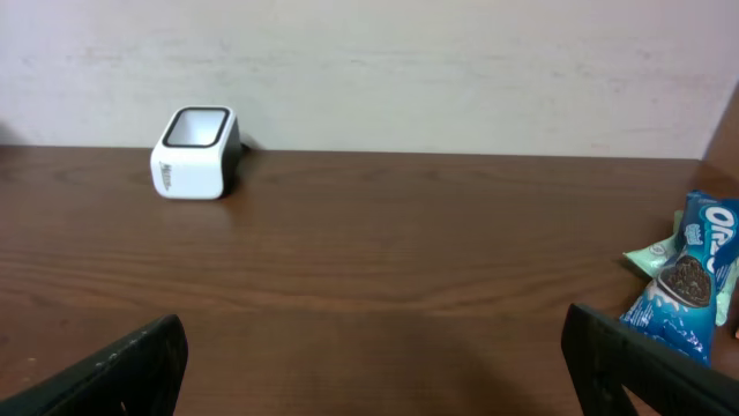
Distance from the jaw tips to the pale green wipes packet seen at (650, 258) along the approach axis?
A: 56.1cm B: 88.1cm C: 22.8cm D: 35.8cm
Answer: C
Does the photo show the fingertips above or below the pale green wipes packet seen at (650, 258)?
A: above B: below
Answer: B
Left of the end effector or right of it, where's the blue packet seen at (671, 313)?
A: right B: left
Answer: A
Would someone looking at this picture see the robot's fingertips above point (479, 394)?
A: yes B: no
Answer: A
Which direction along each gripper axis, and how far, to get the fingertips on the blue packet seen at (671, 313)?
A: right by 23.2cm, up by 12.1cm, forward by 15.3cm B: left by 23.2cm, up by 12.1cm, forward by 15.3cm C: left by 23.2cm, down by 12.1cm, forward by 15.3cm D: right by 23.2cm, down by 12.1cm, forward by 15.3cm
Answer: D
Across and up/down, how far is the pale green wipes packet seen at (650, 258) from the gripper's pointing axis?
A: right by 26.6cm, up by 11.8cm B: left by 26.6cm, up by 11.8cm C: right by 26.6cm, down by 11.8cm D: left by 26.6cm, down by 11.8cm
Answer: C
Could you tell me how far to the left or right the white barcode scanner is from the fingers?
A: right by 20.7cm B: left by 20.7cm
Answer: B
